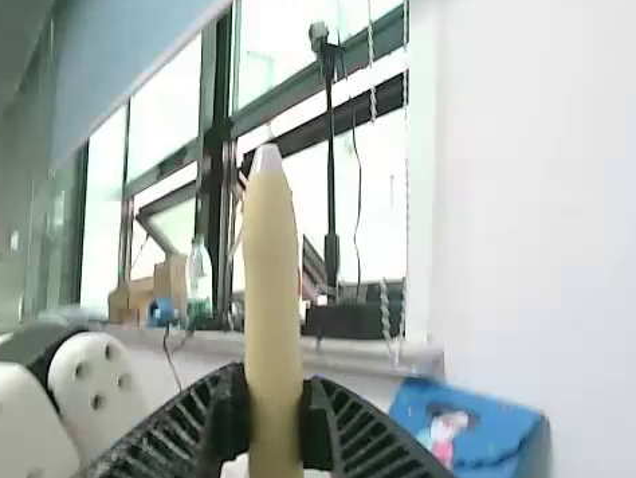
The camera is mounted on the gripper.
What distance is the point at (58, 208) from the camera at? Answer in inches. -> 101.3in
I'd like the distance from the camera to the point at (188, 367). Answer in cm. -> 129.6cm
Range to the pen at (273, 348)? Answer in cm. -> 12.3cm
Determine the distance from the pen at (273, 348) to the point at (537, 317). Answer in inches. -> 19.8in
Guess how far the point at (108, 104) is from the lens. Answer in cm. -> 202.5cm
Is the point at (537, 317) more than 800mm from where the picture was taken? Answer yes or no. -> no
